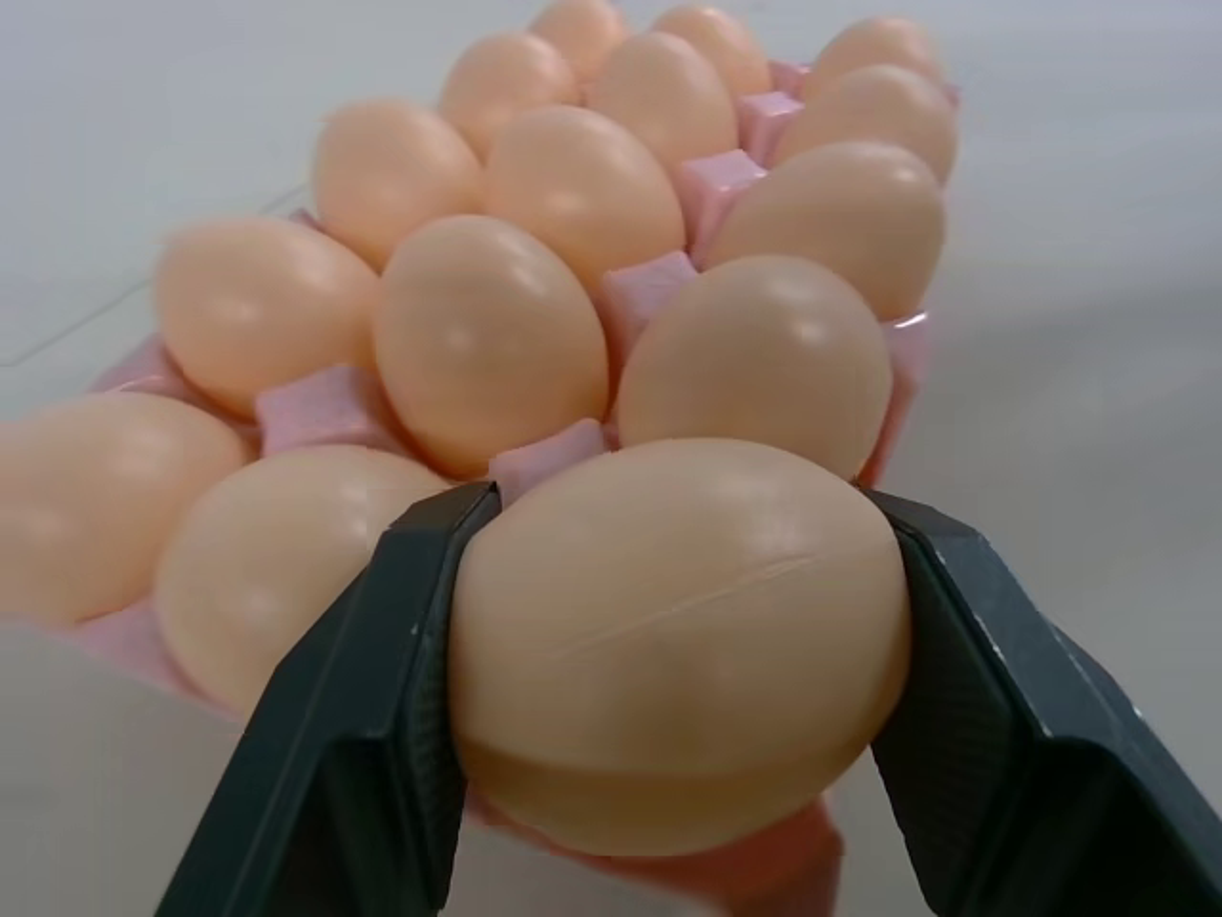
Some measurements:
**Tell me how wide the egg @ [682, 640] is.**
Around 0.042 metres.

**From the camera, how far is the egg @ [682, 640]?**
Around 0.064 metres.

